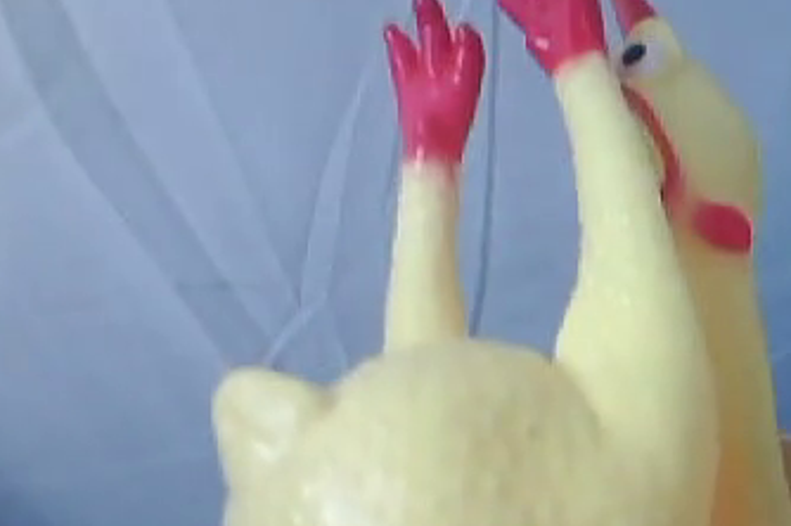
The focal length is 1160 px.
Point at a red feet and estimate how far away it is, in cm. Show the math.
Location: (434, 77)
Edges: (394, 82), (483, 68)
Span in pixels = sqrt((483 - 394)^2 + (82 - 68)^2) = 90 px
Actual span ≈ 2.1 cm
Distance from the camera = focal length * actual span / span in pixels = 1160 * 2.1 / 90 = 27.1 cm
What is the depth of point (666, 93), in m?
0.250
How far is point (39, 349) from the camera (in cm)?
48.6
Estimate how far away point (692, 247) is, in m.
0.240
